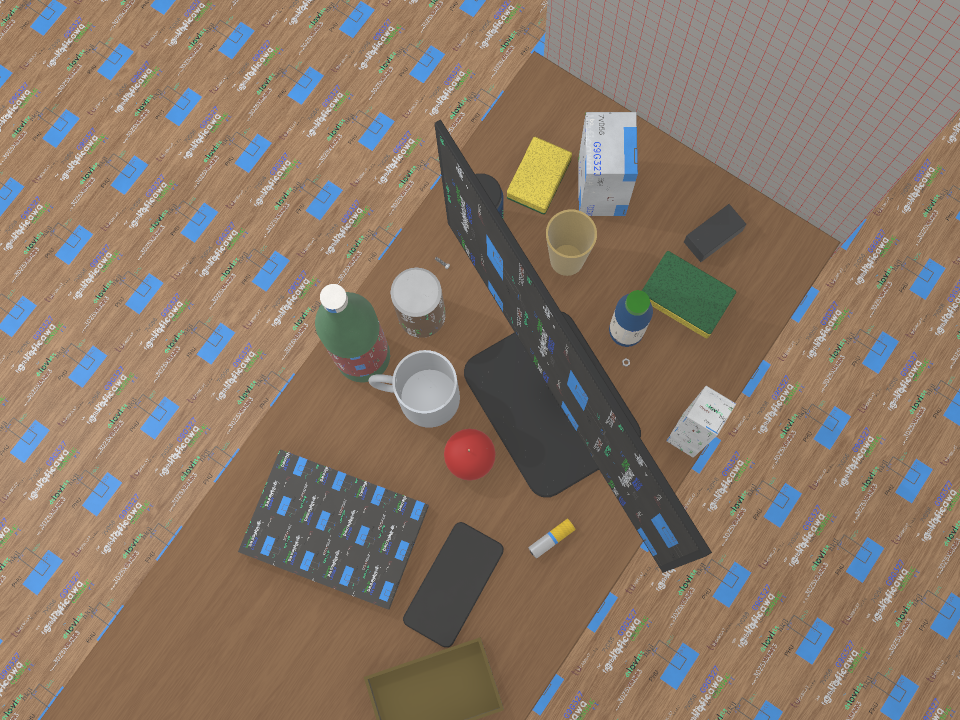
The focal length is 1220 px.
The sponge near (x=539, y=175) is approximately 6 centimetres in width.
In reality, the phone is 7 centimetres wide.
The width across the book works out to 14 centimetres.
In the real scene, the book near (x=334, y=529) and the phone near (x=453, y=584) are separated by 17 centimetres, point to point.
